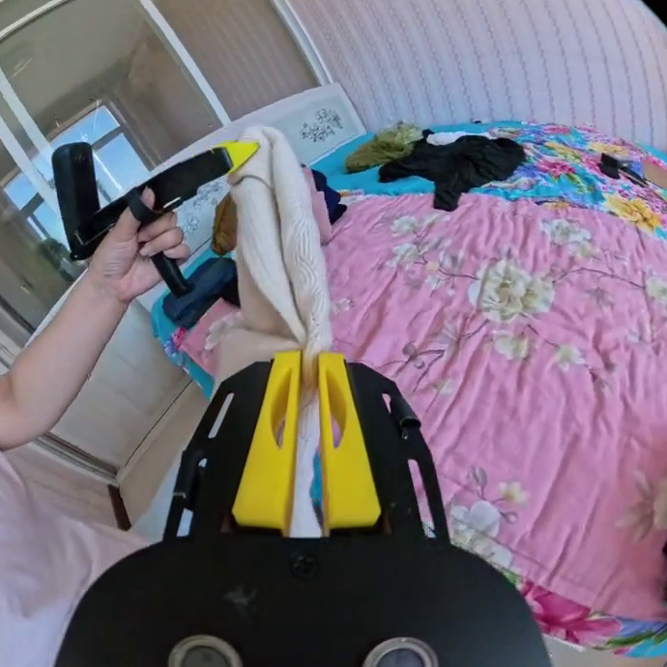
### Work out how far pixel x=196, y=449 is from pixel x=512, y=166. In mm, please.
1101

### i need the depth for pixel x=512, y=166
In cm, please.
71.9

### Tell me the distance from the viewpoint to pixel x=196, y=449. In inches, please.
2.6

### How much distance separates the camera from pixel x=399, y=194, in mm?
852

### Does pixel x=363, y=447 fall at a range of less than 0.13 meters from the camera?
yes

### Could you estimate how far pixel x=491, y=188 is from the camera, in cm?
68.0

